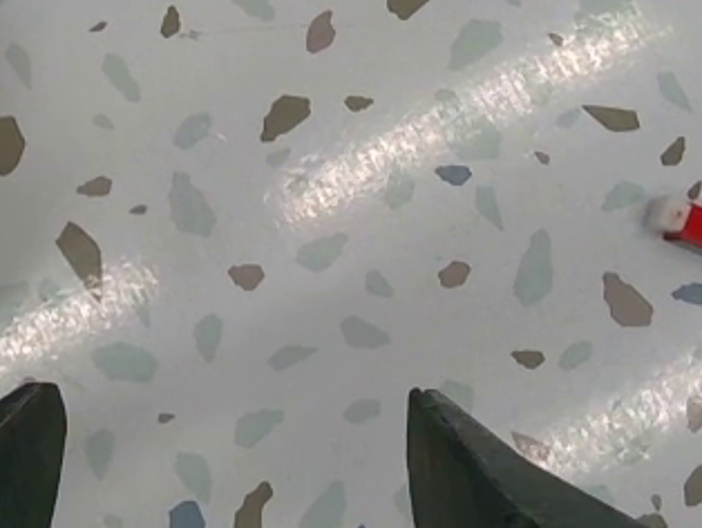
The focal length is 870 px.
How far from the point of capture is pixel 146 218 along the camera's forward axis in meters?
0.276

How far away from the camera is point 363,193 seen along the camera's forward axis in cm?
28.0

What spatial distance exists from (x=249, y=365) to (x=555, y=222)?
108mm

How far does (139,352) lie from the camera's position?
0.275 meters

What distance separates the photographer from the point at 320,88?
280 millimetres

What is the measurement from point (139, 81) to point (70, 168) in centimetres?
3.6

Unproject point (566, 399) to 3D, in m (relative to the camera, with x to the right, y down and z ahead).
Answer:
(0.068, 0.043, 0.284)

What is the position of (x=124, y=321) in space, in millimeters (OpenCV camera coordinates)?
(-73, 18, 275)

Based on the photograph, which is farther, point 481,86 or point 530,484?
point 481,86

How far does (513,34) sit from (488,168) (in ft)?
0.144

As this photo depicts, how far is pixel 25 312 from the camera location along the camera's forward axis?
0.273m

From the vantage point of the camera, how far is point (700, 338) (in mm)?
286

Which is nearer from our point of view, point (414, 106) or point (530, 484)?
point (530, 484)

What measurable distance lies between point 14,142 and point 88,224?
0.036 metres

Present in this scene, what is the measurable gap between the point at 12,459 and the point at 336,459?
0.173 metres

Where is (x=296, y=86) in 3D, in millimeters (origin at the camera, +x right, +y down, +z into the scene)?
(-18, -57, 279)

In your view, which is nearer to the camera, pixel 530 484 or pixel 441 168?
pixel 530 484

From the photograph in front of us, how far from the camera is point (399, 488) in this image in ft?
0.918

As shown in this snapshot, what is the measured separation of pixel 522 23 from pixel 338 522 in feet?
0.557

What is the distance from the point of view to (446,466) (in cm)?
11.9

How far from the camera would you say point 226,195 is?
10.92 inches
